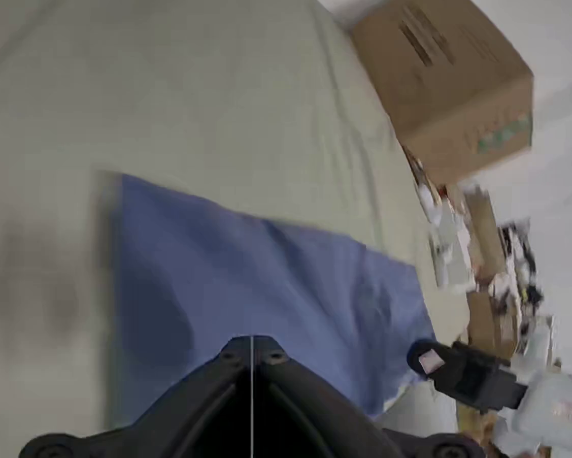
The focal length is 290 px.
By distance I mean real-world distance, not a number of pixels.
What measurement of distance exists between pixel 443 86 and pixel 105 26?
892mm

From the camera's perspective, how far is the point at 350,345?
25.4 cm

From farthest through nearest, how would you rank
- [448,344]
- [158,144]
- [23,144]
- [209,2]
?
[448,344], [209,2], [158,144], [23,144]

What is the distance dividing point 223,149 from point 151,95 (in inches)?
2.85

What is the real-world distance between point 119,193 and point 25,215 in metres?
0.06

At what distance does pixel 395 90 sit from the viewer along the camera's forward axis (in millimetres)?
844

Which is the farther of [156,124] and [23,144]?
[156,124]

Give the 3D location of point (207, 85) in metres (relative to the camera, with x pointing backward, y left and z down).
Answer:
(-0.236, 0.069, -0.132)

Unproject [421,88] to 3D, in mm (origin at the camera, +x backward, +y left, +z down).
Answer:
(-784, -438, -433)

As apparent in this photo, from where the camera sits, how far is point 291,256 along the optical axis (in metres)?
0.24

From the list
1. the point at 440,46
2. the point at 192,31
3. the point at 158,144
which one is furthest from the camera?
the point at 440,46

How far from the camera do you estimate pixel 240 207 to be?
21.9 centimetres

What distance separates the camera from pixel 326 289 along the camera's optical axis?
0.26 meters

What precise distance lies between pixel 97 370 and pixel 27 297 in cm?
4.9

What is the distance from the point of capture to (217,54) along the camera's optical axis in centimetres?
26.4

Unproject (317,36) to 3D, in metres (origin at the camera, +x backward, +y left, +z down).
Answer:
(-0.586, -0.086, -0.452)

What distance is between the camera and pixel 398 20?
84.4cm

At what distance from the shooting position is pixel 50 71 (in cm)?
12.5

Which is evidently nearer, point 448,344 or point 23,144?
point 23,144

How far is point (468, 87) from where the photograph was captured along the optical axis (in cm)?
68.0

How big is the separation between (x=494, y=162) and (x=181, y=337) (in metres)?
1.31

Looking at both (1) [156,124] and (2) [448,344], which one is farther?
(2) [448,344]

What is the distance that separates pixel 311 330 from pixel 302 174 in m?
0.16
